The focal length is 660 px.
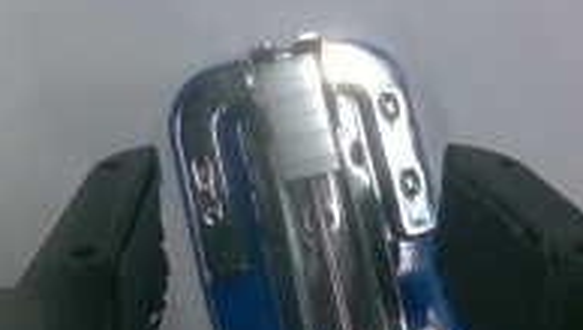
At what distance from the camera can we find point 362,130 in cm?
14.3

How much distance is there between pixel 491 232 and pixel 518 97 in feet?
0.292

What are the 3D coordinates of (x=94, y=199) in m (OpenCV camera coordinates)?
(-0.026, 0.005, 0.084)

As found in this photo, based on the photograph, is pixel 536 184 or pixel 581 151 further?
pixel 581 151

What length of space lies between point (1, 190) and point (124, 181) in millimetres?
86

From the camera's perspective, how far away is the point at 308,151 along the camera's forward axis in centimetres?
13.2

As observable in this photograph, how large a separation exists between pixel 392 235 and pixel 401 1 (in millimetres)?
63

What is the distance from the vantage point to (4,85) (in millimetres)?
162

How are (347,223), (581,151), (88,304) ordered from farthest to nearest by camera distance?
1. (581,151)
2. (347,223)
3. (88,304)

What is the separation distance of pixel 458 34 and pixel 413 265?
62 millimetres

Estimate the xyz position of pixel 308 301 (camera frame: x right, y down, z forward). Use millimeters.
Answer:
(3, 27, 130)

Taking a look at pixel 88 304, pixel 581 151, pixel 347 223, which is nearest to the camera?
pixel 88 304

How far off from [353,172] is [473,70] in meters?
0.050

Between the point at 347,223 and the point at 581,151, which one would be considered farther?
the point at 581,151

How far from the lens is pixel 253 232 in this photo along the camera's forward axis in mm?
140

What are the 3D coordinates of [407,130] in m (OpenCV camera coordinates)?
(0.025, -0.008, 0.148)

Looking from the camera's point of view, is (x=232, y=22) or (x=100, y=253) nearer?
(x=100, y=253)

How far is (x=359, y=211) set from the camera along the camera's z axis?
5.33 inches

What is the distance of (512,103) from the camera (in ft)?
0.541

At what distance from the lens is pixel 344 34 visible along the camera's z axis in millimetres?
166

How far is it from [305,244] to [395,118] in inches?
1.44

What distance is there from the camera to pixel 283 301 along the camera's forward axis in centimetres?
13.3

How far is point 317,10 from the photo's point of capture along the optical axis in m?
0.167
